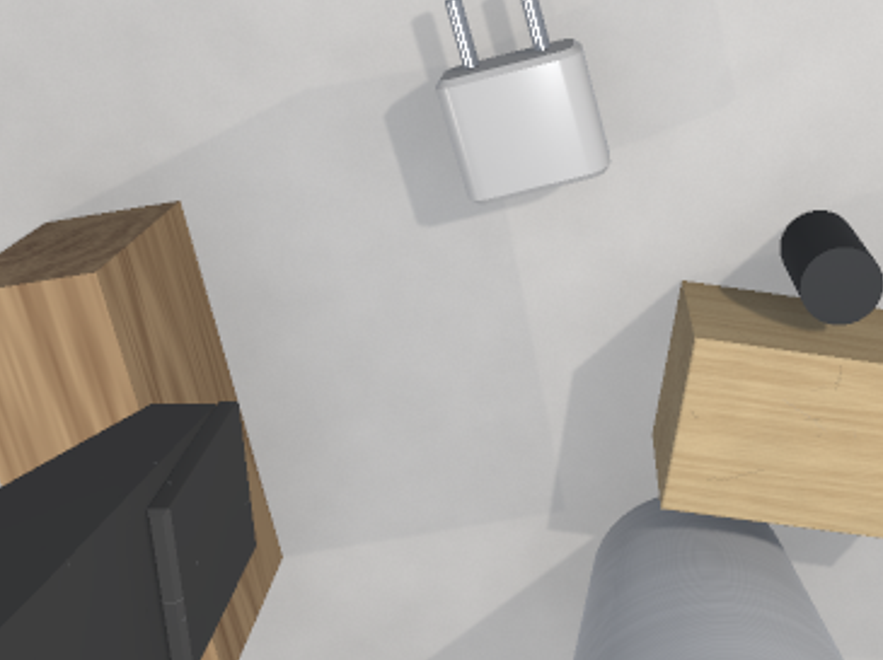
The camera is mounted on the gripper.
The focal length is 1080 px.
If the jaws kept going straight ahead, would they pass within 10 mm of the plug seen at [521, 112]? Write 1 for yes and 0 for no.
0
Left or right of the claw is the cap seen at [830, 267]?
Right
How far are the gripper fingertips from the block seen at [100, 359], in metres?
0.19 m
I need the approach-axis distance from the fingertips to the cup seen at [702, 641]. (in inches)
4 in
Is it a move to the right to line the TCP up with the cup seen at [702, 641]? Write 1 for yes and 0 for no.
1
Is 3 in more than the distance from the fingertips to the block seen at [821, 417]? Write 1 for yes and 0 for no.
0
